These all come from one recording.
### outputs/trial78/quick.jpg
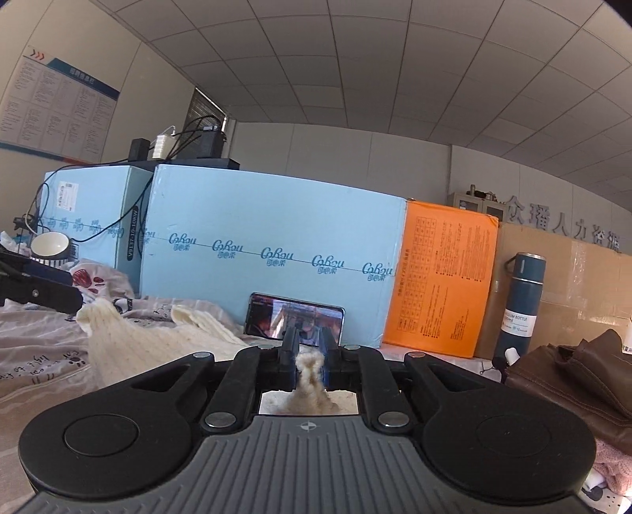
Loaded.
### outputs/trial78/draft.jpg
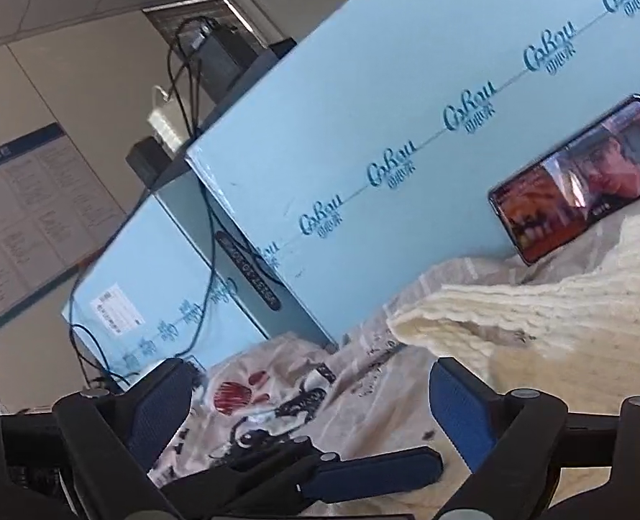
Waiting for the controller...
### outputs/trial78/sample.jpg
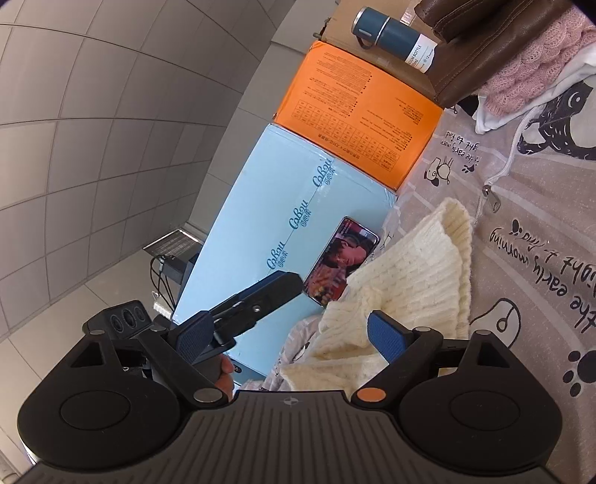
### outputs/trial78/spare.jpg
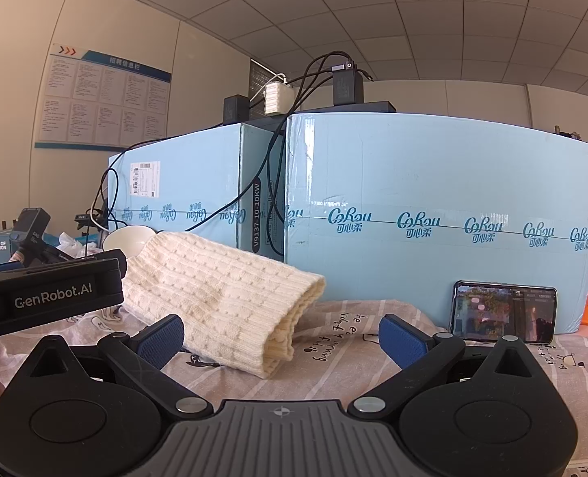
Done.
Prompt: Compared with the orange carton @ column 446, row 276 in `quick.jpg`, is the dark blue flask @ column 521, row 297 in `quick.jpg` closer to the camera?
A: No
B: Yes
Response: B

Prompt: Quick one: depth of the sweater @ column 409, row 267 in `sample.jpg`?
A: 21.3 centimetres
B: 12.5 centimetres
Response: A

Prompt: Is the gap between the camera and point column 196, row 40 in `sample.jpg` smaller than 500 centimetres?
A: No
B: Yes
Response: B

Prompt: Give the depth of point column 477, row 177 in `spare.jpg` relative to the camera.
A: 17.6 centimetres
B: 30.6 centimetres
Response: B

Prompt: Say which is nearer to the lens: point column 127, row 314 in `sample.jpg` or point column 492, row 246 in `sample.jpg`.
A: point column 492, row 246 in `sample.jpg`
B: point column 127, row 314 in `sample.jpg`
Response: A

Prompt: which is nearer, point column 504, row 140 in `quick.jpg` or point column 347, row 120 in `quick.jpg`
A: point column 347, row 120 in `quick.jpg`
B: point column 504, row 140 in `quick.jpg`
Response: B

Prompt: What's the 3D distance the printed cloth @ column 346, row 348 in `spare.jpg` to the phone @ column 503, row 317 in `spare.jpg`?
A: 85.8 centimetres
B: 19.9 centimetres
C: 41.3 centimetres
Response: B

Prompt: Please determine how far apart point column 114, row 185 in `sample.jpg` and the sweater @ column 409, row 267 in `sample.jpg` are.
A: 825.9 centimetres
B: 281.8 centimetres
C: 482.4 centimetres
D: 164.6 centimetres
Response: B

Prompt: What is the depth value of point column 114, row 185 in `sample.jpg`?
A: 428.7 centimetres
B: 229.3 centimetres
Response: B

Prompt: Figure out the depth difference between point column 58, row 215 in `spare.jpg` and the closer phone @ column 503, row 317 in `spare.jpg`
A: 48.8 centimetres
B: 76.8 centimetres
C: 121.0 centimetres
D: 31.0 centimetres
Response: C

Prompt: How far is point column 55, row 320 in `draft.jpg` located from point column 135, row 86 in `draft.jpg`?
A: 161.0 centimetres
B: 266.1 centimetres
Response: A

